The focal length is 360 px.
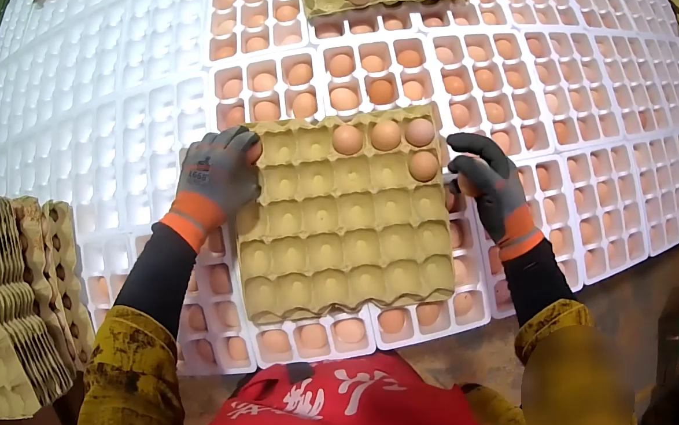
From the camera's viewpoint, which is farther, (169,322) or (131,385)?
(169,322)

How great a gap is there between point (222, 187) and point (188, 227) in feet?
0.21

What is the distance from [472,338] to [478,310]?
38.50 inches

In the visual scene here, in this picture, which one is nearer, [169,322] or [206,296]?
[169,322]

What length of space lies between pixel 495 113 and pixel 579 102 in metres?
0.20

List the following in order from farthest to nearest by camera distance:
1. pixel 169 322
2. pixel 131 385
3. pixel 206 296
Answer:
1. pixel 206 296
2. pixel 169 322
3. pixel 131 385

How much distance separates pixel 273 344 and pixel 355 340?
13.1 cm

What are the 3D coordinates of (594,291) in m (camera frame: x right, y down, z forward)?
(1.346, 0.464, 1.525)

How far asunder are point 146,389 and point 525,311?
1.372ft

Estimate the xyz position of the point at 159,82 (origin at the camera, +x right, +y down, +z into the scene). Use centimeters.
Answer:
(-32.6, -21.7, 54.3)

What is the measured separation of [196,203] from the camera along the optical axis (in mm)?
398

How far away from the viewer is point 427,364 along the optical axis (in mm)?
1426

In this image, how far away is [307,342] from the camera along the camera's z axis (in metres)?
0.54

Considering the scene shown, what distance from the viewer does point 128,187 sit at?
0.53 m

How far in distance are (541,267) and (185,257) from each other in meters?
0.41

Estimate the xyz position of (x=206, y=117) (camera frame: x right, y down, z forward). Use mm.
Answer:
(-218, -147, 534)

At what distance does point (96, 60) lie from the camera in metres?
0.55

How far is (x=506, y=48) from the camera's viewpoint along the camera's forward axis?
21.73 inches

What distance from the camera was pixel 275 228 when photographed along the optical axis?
491mm

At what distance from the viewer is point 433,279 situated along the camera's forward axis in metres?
0.50

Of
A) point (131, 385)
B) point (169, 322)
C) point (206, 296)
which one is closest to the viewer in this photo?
point (131, 385)

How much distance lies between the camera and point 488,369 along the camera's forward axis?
4.428 feet

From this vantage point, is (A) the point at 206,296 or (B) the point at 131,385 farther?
(A) the point at 206,296
